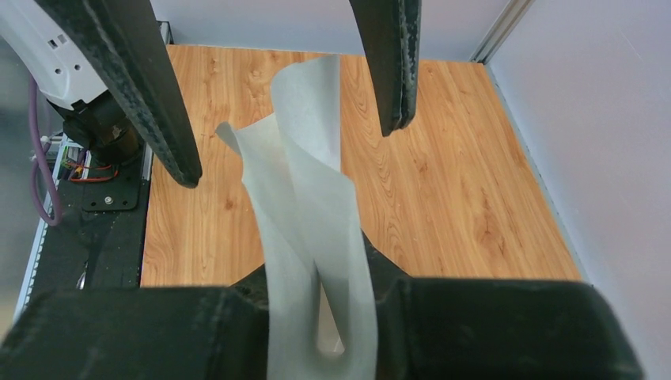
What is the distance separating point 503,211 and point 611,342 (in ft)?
2.171

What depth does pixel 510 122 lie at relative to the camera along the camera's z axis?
74.5cm

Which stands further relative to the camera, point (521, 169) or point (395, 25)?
point (521, 169)

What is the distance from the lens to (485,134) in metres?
0.710

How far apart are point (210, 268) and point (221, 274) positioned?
0.057ft

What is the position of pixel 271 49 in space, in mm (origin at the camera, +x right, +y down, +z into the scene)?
(-133, -306, 749)

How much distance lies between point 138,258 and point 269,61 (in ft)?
1.434

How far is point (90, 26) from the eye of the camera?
0.066 meters

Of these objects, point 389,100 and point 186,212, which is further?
point 186,212

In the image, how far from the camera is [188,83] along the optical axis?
61.6 centimetres

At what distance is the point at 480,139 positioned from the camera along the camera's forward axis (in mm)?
699

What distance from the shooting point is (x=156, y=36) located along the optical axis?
0.095 meters

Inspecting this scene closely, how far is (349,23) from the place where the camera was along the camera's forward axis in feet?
2.363

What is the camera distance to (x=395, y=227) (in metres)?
0.563

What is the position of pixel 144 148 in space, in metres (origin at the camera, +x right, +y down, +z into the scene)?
(-0.294, -0.062, 0.529)

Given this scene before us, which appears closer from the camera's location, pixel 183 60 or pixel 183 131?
pixel 183 131

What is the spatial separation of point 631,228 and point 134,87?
2.304 feet
